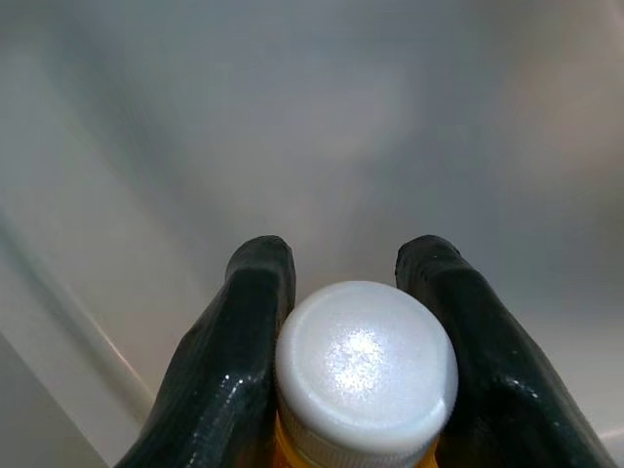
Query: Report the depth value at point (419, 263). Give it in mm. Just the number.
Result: 84
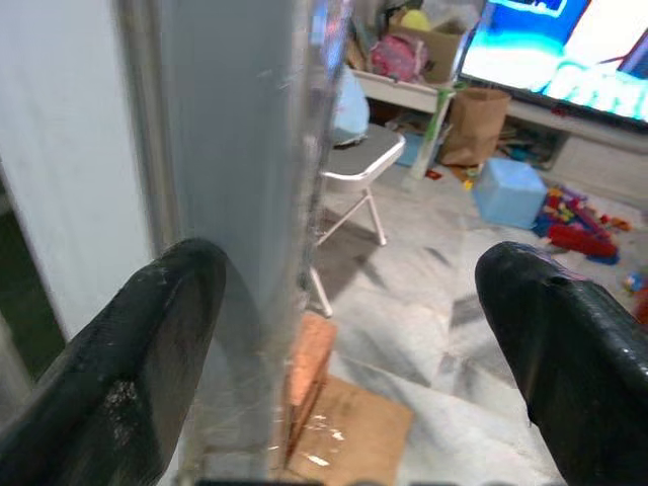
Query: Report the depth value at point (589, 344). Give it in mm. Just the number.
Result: 63
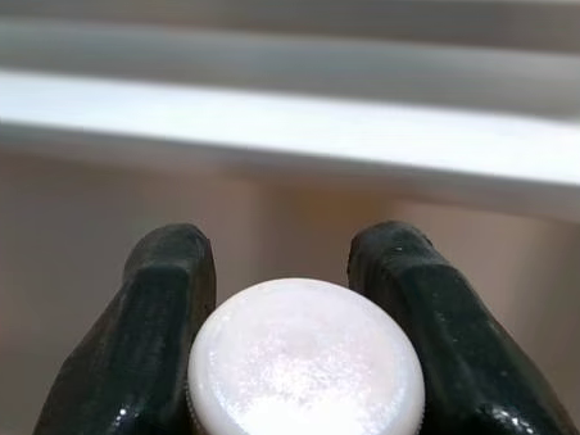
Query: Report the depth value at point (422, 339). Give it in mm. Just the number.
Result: 68
